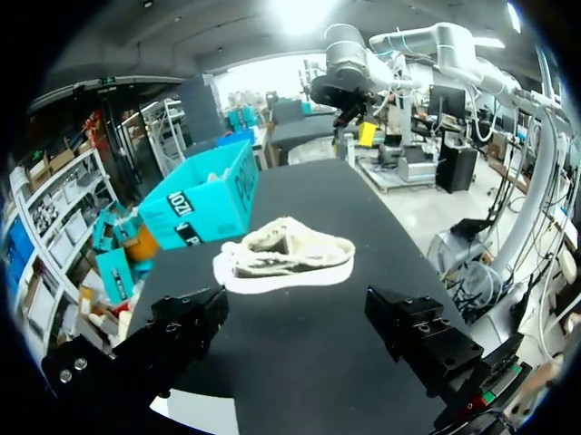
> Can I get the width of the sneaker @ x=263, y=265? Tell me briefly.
The physical width of the sneaker @ x=263, y=265 comes out to 12.0 cm.
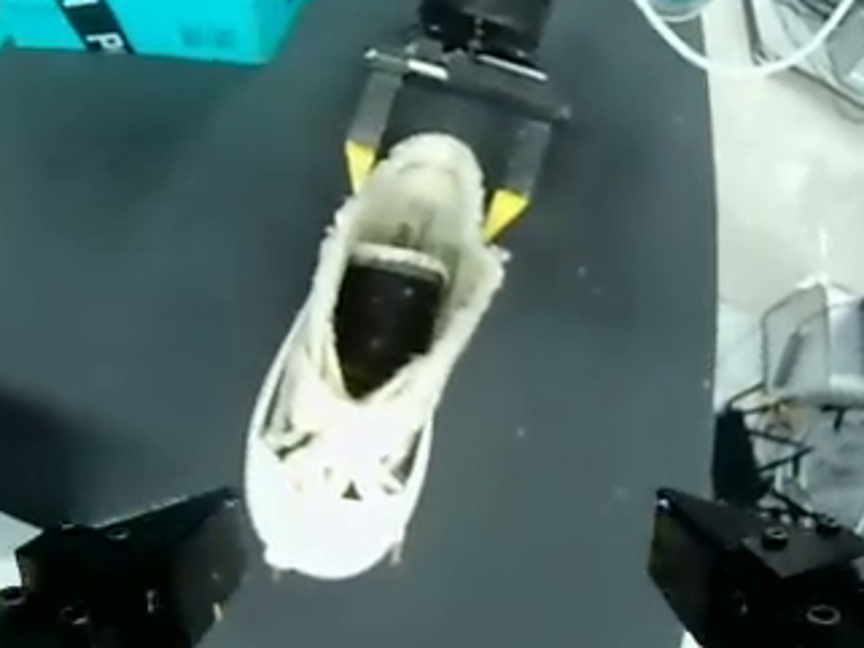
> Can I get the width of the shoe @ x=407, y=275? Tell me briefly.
The physical width of the shoe @ x=407, y=275 comes out to 7.6 cm.
